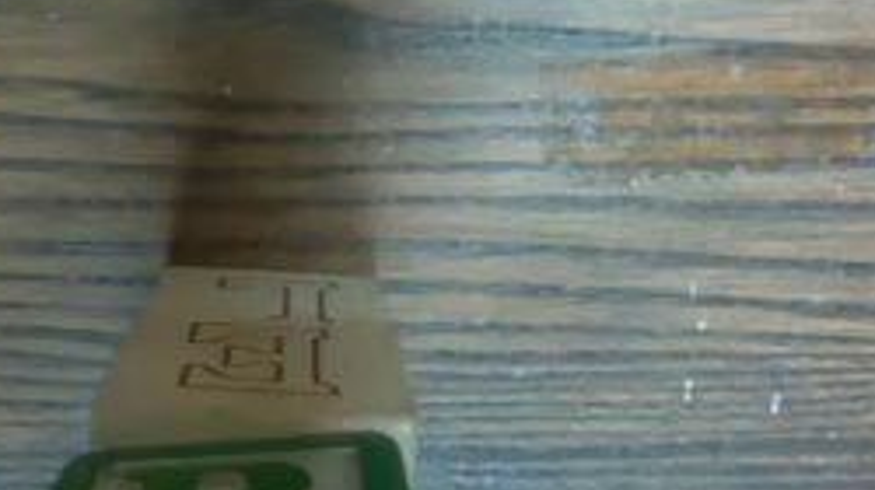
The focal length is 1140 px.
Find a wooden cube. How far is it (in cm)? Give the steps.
Pixel: (260, 355)
Opposite edges: (120, 355), (403, 371)
Size in pixels = √((403 - 120)² + (371 - 355)²) = 283 px
Physical size ≈ 2.9 cm
Depth = focal length × physical size / size in pixels = 1140 × 2.9 / 283 = 11.7 cm
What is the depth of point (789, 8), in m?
0.151
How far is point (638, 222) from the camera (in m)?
0.158
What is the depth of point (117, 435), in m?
0.100
